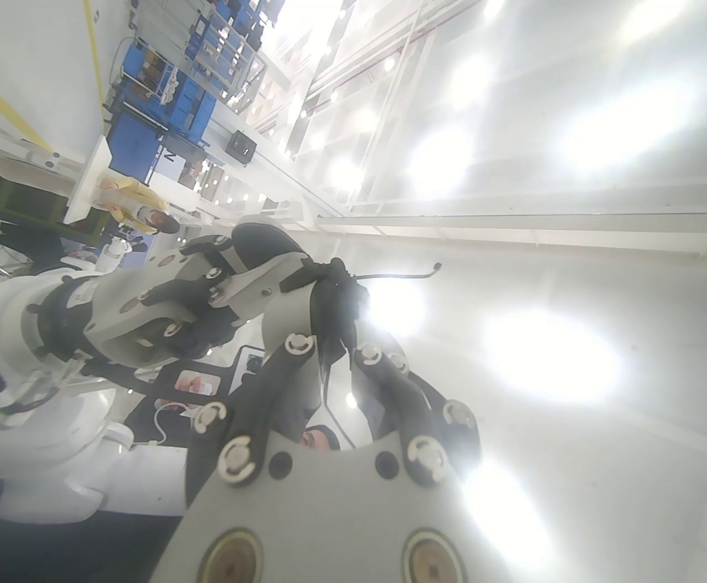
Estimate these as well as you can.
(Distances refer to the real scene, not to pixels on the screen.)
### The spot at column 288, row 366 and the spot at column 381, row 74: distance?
about 6.78 m

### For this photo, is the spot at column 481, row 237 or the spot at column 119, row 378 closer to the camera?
the spot at column 119, row 378

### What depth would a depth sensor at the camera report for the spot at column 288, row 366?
about 0.09 m

